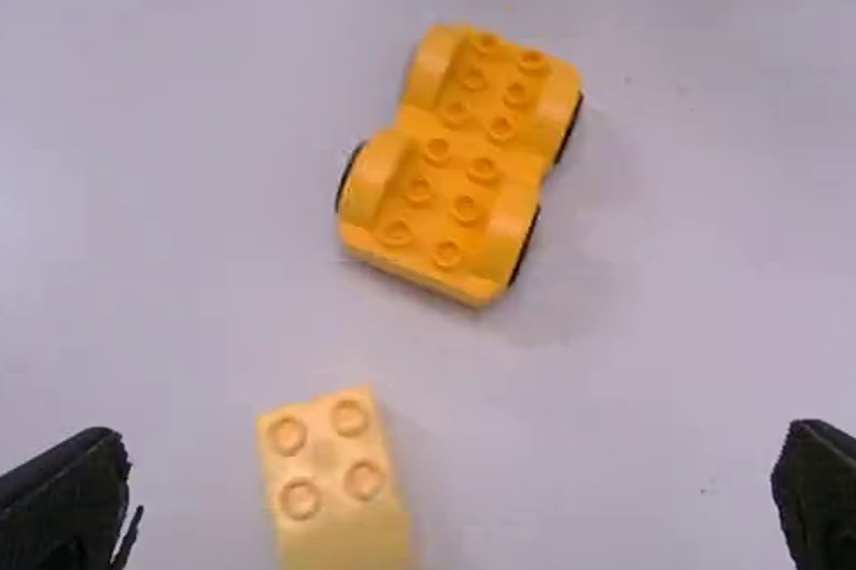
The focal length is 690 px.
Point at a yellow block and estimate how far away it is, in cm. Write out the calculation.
Pixel: (342, 537)
Opposite edges: (273, 513), (394, 479)
Size in the image = √((394 − 273)² + (513 − 479)²) = 126 px
Physical size ≈ 3.1 cm
Distance from the camera = focal length × physical size / size in the image = 690 × 3.1 / 126 = 17.0 cm
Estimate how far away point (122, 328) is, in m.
0.207
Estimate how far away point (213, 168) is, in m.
0.235
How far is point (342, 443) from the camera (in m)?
0.179
